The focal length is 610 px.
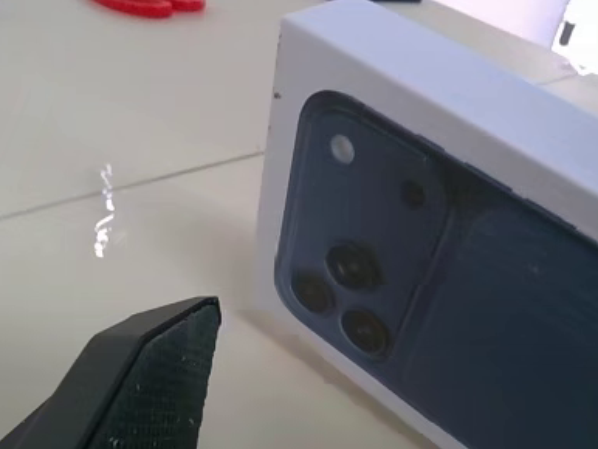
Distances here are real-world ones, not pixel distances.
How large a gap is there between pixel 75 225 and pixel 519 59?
48.7 centimetres

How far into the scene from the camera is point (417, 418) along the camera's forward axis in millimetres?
163

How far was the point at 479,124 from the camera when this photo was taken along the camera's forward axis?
0.390 ft

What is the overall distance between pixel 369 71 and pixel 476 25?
606 millimetres

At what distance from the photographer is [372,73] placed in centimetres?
13.0

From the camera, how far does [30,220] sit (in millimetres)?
238

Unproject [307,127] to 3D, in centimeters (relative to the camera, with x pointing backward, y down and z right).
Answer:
(-15.0, -2.3, 0.3)

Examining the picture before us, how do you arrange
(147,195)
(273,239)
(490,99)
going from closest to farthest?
(490,99) < (273,239) < (147,195)

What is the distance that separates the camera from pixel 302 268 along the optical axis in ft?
0.565

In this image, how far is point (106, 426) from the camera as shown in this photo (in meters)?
0.065

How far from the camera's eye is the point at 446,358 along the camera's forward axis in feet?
0.479

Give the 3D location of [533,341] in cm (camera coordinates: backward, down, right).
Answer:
(-12.6, 2.5, 5.1)

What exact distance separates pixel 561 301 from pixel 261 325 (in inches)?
4.28

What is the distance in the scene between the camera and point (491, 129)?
118mm

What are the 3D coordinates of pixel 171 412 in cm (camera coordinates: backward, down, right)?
(-8.3, 2.5, -1.7)

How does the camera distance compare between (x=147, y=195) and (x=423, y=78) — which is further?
(x=147, y=195)

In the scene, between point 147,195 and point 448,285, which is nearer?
point 448,285

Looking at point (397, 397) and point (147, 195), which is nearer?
point (397, 397)

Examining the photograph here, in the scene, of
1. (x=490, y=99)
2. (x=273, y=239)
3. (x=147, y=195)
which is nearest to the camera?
(x=490, y=99)

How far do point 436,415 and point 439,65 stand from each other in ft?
0.294

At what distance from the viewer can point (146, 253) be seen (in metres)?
0.230

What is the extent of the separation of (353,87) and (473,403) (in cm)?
8.1

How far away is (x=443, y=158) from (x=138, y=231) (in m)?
0.147
